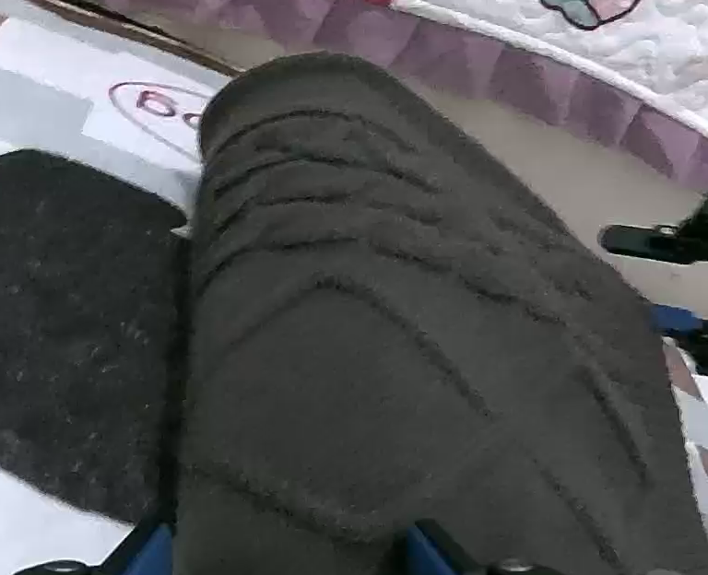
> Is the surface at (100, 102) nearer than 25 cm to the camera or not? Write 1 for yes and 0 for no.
0
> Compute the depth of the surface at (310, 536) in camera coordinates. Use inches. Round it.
Approximately 6 in.
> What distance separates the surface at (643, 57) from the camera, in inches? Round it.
Approximately 18 in.
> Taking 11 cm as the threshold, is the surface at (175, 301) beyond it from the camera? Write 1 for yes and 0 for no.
1
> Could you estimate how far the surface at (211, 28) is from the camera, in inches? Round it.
Approximately 17 in.
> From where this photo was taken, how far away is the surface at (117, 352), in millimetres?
Approximately 229 mm.
